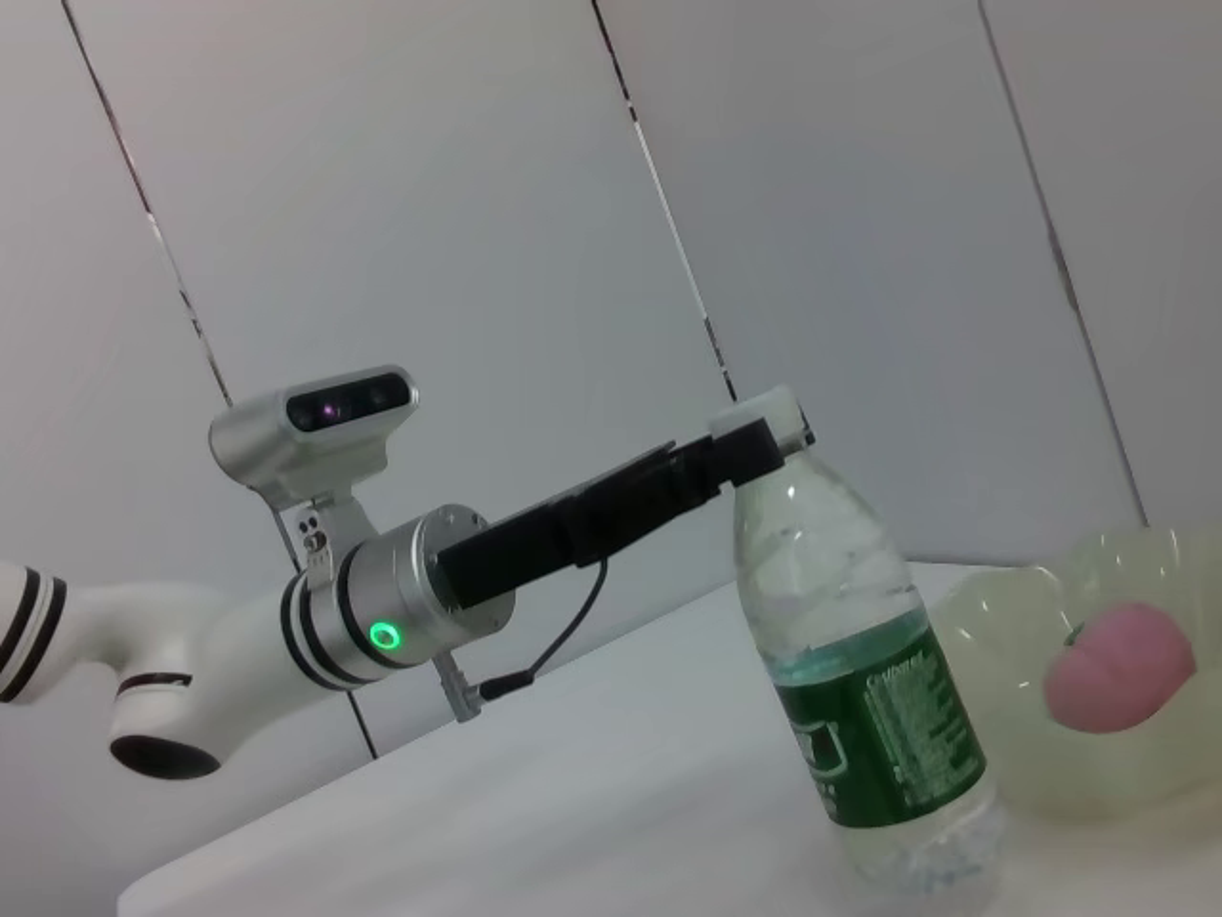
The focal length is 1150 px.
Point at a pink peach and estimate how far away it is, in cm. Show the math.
Location: (1117, 671)
Opposite edges: (1063, 725), (1171, 617)
Span in the image = sqrt((1171 - 1063)**2 + (725 - 617)**2) = 153 px
Real span ~ 6.6 cm
Distance = focal length * real span / span in the image = 1150 * 6.6 / 153 = 49.6 cm
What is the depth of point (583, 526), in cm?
44.8
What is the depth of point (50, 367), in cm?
84.7
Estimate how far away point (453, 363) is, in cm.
94.8
